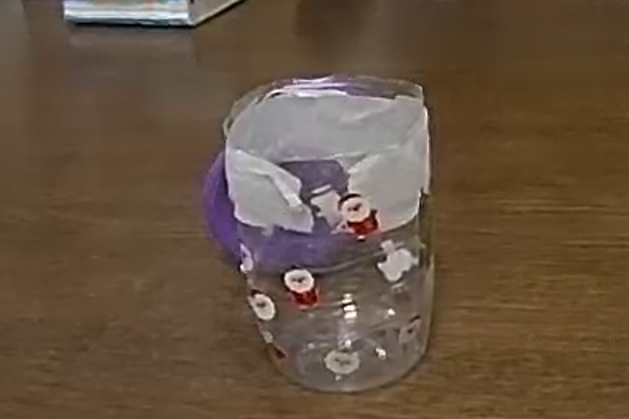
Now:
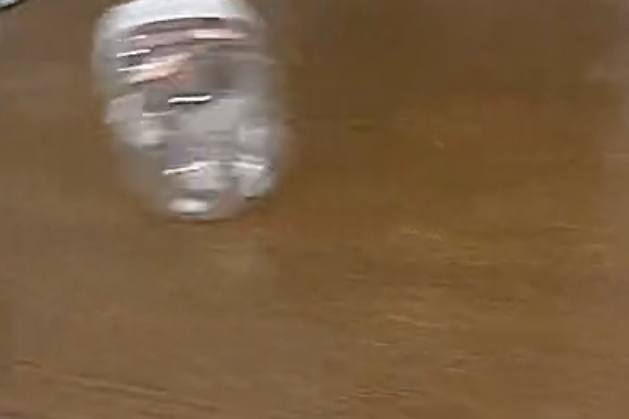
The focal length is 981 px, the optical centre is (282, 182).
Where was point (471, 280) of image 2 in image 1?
[557, 133]
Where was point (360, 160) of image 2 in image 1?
[474, 87]
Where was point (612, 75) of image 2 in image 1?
out of view
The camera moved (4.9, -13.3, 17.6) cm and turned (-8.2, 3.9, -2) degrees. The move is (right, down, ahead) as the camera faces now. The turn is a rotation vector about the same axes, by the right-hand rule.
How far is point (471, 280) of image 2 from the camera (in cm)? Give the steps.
Same point in image 1: (557, 133)
Lens distortion: too large to triangulate
Estimated depth ~ 34.8 cm
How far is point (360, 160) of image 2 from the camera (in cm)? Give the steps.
Same point in image 1: (474, 87)
Lens distortion: small
Without the rotation = (474, 87) rotated by (8.2, -3.9, 2) degrees = (415, -50)
Shift in y = -50 - 160 = -210 px
Pixels from centre = -50 - 182 = -232 px
Depth = (focal length * move down - pixels from centre * move ahead) / shift = (981 * (-13.3) - (-232) * 17.6) / (-210) = (-13047.3 - (-4083.2)) / (-210) = -8964.1 / (-210) = 42.7 cm
